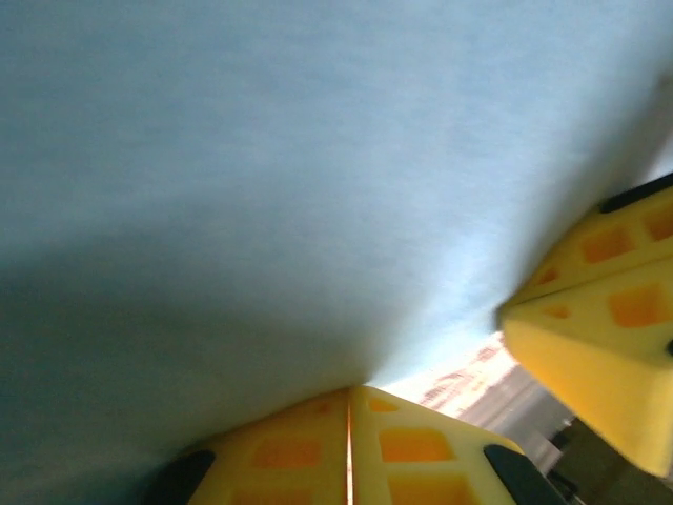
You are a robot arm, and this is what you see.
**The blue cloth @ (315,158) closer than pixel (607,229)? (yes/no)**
Yes.

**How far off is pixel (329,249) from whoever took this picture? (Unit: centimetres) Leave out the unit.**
5.4

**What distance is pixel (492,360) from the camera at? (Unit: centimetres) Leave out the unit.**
20.2

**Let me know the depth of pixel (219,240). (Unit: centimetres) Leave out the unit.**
4.5

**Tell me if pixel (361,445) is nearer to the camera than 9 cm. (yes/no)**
Yes.

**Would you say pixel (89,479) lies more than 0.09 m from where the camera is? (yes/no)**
No.

